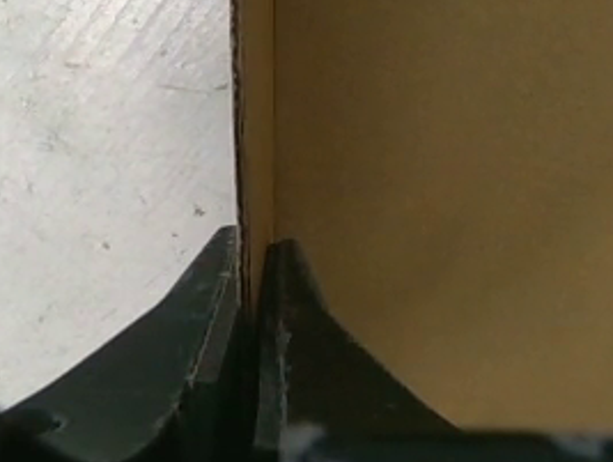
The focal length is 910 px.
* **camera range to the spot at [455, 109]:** 169 millimeters
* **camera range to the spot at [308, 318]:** 106 millimeters
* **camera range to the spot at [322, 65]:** 169 millimeters
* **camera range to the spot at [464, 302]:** 187 millimeters
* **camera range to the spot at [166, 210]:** 195 millimeters
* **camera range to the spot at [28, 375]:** 218 millimeters
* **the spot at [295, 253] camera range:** 133 millimeters
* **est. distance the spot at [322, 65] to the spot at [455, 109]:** 26 millimeters
